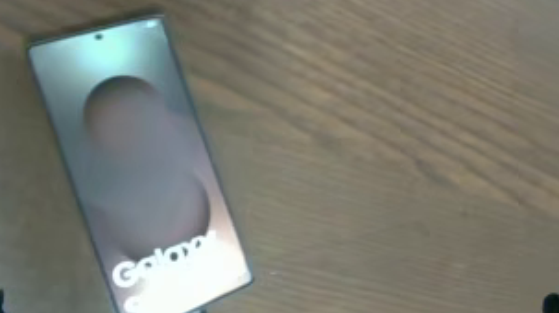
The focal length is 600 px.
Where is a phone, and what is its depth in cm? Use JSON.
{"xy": [174, 262], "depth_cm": 32.1}
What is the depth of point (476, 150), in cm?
44.6
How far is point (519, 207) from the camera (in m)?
0.46
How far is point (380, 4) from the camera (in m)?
0.43
